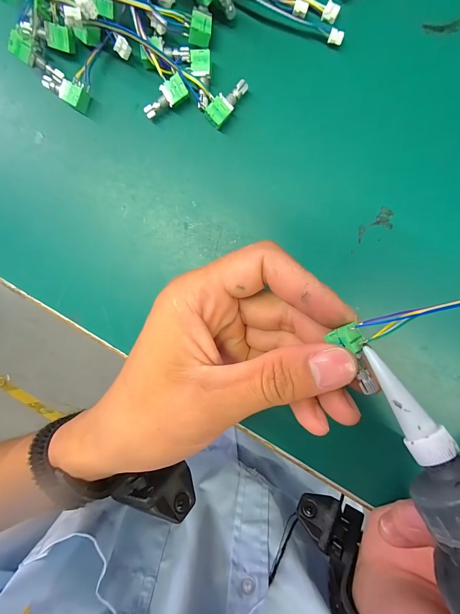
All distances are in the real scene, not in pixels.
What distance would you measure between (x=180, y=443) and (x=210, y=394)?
0.03 metres

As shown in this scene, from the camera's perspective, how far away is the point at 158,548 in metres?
0.22

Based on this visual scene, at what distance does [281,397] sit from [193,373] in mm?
38

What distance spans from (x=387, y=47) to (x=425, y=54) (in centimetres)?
2.3

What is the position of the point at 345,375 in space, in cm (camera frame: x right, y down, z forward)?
(4.5, 2.7, 11.1)

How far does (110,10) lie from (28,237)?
1.909ft

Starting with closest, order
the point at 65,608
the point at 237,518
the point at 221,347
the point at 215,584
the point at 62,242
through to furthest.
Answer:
the point at 221,347 → the point at 65,608 → the point at 215,584 → the point at 237,518 → the point at 62,242

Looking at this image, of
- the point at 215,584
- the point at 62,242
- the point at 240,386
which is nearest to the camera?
the point at 240,386

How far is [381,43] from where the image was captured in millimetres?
163

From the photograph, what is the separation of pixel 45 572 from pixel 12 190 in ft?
2.08

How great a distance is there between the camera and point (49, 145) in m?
0.59

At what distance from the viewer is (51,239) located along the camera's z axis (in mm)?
650

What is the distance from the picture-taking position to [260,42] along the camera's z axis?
0.17 metres

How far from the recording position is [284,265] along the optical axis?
12.1 centimetres

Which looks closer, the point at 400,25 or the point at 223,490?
the point at 400,25

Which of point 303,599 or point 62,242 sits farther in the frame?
point 62,242

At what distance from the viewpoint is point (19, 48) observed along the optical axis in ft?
0.53

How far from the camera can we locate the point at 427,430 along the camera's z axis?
94 mm

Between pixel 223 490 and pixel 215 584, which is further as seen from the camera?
pixel 223 490

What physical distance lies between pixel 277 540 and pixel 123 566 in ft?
0.39

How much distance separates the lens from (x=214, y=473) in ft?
0.89

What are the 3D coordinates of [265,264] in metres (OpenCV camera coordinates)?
(0.016, -0.019, 0.123)

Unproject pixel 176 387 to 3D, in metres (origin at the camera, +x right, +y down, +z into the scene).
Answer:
(-0.023, 0.034, 0.119)
